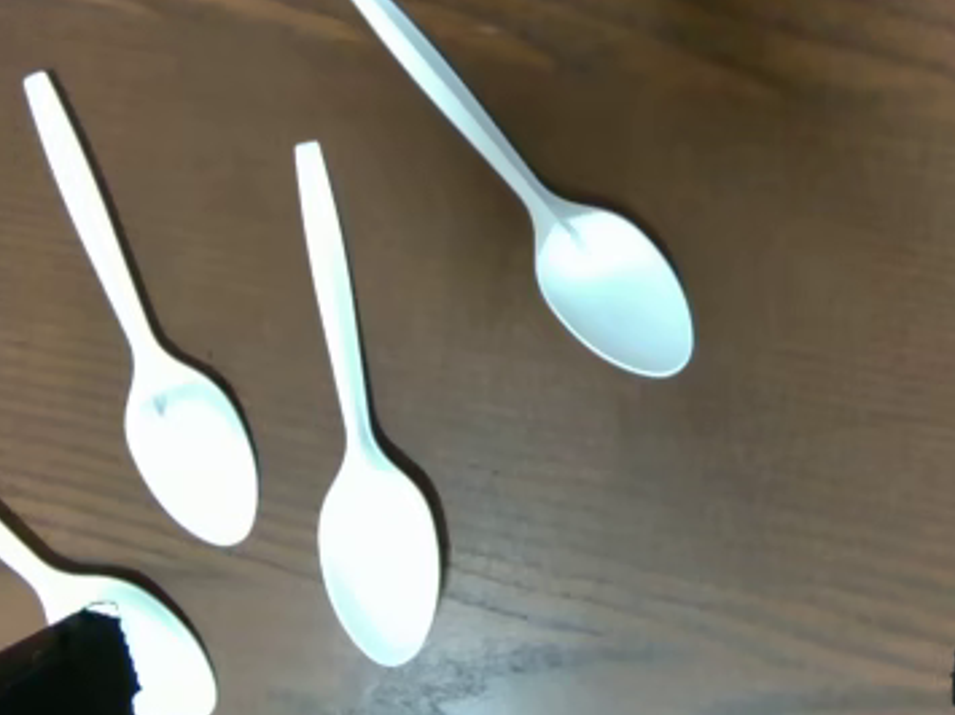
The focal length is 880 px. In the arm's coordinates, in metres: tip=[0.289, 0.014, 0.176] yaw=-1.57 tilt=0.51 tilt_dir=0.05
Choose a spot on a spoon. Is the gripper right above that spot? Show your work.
Spoon: at (170, 662)
Going straight down, the gripper lands at: (545, 490)
Gap right in the picture ≈ -0.122 m
Gap up in the picture ≈ -0.057 m
Picture right, in the arm's axes = (cos(yaw), sin(yaw)) = (cos(-1.57), sin(-1.57)) = (0.001, -1.000)
Picture up, in the arm's axes = (-sin(yaw), cos(yaw)) = (1.000, 0.001)
Move = gap right × picture right + gap up × picture up = -0.122 × (0.001, -1.000) + (-0.057) × (1.000, 0.001) = (-0.057, 0.122) m
New position = tip + move = (0.289, 0.014) + (-0.057, 0.122) = (0.232, 0.136) m
Length of the move = √((-0.057)² + 0.122²) = 0.135 m
Lined up (within 0.02 m)? 0.135 ≥ 0.02, so no
